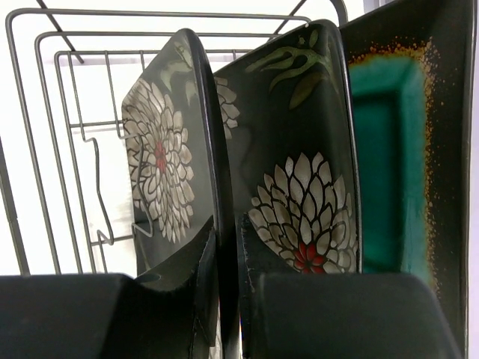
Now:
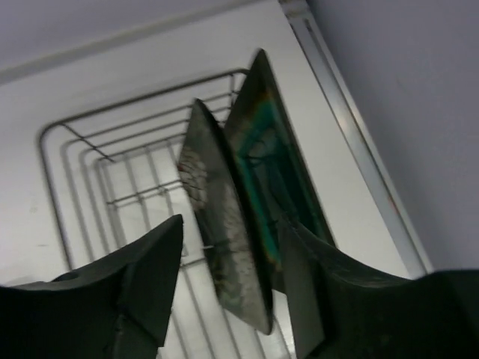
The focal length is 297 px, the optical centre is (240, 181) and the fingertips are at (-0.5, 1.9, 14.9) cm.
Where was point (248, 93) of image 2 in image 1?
[363, 32]
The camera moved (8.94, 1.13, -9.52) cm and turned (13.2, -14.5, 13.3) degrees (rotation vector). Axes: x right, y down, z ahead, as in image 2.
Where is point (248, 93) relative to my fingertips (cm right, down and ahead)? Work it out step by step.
Same point in image 1: (363, 32)
Lens distortion: small
Corrected for the turn = (363, 32) rotated by (-13.2, 14.5, -13.3) degrees = (411, 64)
Parallax in x = 411 − 248 = 163 px
Pixels from centre = 411 − 240 = 171 px
Depth = (focal length × move right − pixels from centre × move ahead) / parallax = (297 × 8.94 − 171 × (-9.52)) / 163 = (2655.18 − (-1627.92)) / 163 = 4283.1 / 163 = 26.3 cm
Right of the camera ≈ 0.6 cm
Down from the camera ≈ -7.9 cm
Offset = (right, down, depth) − fingertips = (0.6, -7.9, 26.3) − (-0.5, 1.9, 14.9) = (1.1, -9.8, 11.4) cm
Would closing now pinch that exact spot? no
